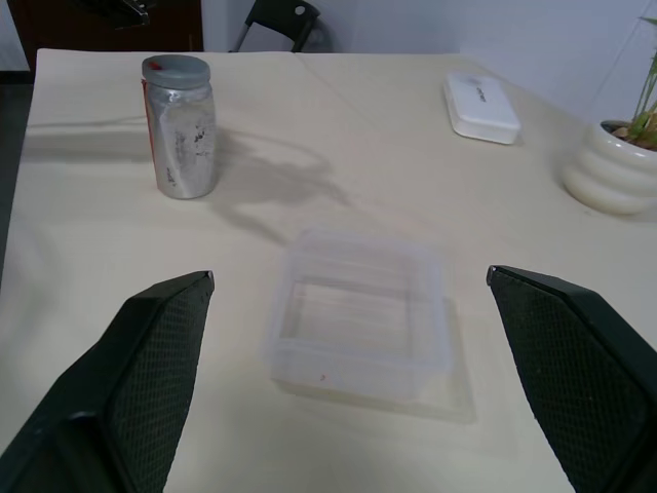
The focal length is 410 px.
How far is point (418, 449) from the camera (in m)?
0.217
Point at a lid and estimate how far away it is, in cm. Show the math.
Location: (167, 71)
Endpoints: (143, 71), (209, 71)
Apparent size = 209 - 143 = 66 px
Actual size ≈ 4.7 cm
Depth = focal length × actual size / apparent size = 410 × 4.7 / 66 = 29.2 cm
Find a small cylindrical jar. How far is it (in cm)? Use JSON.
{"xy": [179, 100], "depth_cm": 29.9}
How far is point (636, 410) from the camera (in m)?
0.058
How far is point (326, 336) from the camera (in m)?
0.273
